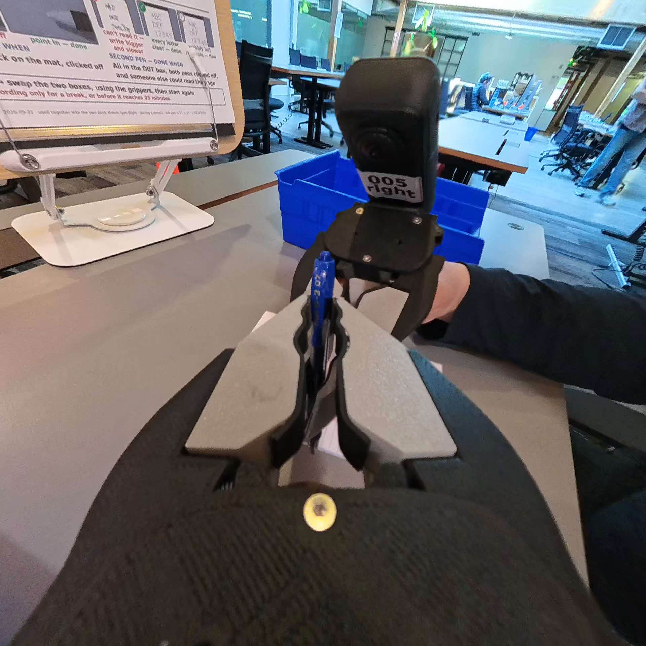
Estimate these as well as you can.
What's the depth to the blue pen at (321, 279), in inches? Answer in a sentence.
Measured from the camera, the blue pen at (321, 279) is 4.9 inches away.

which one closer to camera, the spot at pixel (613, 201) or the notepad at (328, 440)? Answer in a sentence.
In this photo, of the spot at pixel (613, 201) and the notepad at (328, 440), the one closer to the camera is the notepad at (328, 440).

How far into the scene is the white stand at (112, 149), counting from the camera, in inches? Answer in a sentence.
From the viewpoint of this photo, the white stand at (112, 149) is 11.4 inches away.

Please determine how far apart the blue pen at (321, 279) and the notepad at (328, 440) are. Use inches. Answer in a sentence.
The actual distance between the blue pen at (321, 279) and the notepad at (328, 440) is close to 5.8 inches.

